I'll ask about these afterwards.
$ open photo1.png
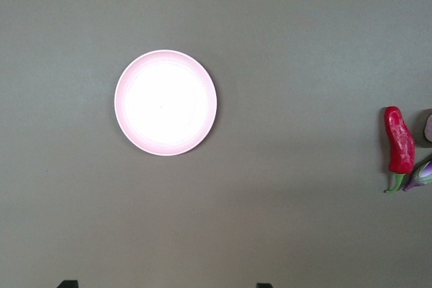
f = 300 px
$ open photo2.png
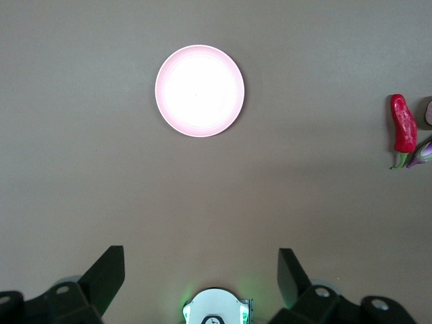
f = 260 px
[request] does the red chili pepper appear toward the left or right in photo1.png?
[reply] right
